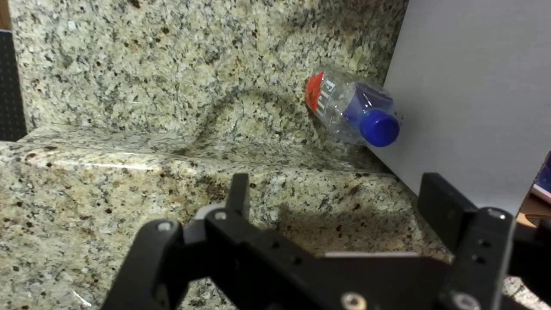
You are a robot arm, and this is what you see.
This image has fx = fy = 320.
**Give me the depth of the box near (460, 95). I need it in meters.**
0.292 m

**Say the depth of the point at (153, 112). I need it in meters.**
0.414 m

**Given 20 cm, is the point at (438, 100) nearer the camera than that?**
no

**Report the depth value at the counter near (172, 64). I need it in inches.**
15.5 in

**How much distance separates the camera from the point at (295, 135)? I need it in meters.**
0.451 m

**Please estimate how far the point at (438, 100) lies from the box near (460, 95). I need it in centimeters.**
3.0 cm

